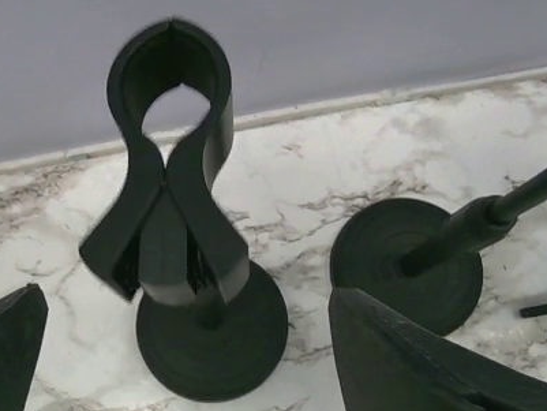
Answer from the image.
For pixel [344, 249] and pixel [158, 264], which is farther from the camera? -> Pixel [344, 249].
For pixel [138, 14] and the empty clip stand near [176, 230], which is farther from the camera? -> Pixel [138, 14].
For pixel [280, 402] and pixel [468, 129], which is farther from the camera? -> Pixel [468, 129].
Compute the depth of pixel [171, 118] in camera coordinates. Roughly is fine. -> 17 in.
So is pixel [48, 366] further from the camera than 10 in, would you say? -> Yes.
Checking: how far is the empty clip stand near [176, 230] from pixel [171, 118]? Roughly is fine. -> 11 in.
